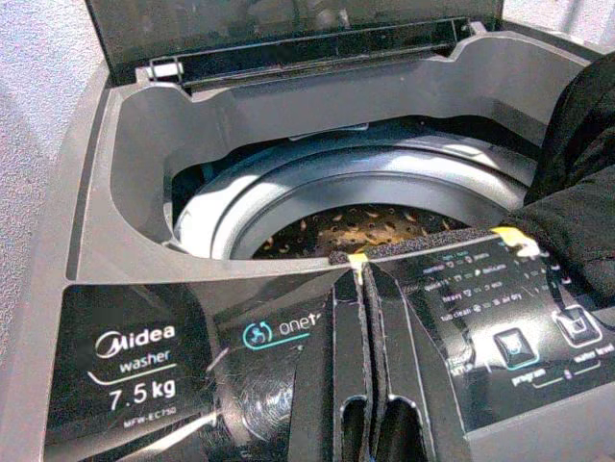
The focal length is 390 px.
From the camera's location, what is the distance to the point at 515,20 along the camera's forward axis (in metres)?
0.441

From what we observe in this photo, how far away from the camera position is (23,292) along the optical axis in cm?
17.7

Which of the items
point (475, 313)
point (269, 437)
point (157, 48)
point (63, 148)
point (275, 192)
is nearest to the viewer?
point (269, 437)

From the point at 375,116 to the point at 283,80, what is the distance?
121 millimetres

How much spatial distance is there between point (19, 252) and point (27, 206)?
70 millimetres

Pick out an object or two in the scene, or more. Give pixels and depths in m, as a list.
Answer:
- drum (287, 197): 0.526 m
- control panel (479, 317): 0.167 m

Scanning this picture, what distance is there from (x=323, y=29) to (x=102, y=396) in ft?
1.309

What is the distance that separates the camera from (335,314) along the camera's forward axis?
0.088 m

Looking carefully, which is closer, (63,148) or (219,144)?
(63,148)

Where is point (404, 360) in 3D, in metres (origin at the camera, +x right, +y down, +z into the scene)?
(0.018, 0.025, 0.074)

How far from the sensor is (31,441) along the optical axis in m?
0.134

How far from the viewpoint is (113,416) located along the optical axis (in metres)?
0.139

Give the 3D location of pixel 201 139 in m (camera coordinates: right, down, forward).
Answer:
(-0.110, -0.091, 0.397)

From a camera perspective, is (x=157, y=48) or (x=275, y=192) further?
(x=275, y=192)

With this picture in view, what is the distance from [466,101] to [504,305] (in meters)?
0.357

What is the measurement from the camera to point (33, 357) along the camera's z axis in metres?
0.154

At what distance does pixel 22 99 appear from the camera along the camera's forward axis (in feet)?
1.665

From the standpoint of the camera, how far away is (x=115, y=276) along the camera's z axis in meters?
0.184
